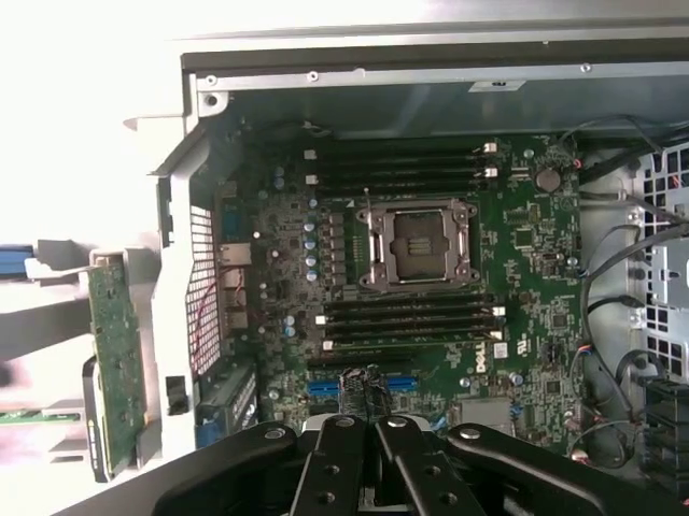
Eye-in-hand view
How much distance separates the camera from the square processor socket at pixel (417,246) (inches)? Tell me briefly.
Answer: The square processor socket at pixel (417,246) sits about 14.1 inches away.
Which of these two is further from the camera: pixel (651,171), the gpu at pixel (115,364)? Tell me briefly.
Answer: Pixel (651,171) is deeper.
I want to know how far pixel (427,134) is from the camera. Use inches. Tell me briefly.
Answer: Looks like 13.8 inches.
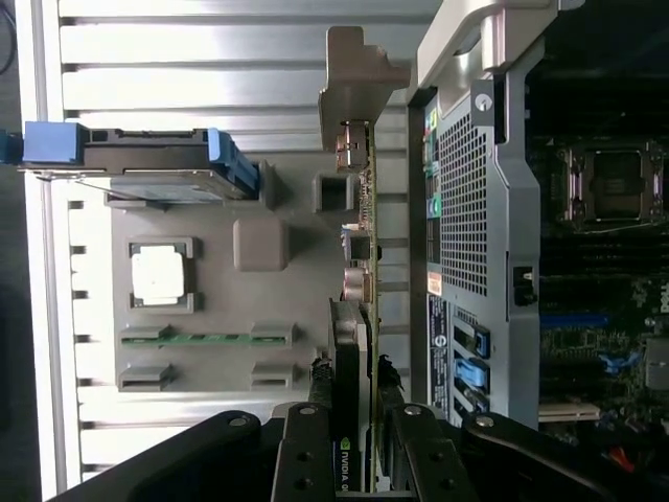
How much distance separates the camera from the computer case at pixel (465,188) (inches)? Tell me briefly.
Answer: The computer case at pixel (465,188) sits about 10.5 inches away.
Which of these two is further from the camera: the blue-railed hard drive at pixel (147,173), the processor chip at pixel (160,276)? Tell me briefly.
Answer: The processor chip is deeper.
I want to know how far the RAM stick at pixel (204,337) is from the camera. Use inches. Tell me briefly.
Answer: Looks like 13.9 inches.
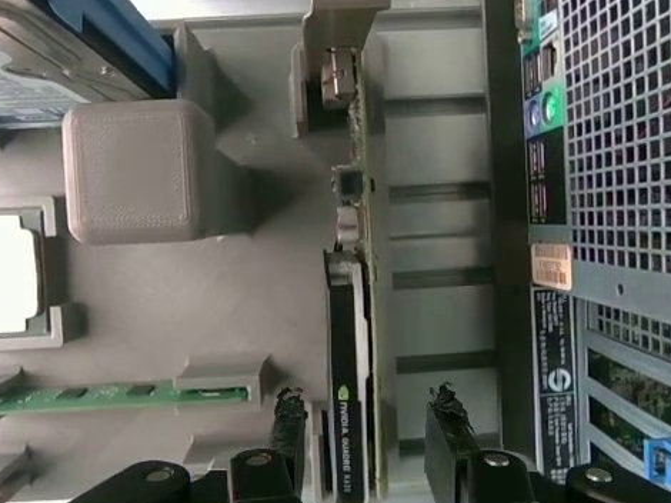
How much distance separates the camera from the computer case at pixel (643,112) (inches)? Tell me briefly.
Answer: The computer case at pixel (643,112) sits about 6.2 inches away.
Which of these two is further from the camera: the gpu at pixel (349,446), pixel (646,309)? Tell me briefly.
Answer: The gpu at pixel (349,446) is deeper.
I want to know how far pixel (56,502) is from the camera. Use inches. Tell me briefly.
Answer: Looks like 10.3 inches.
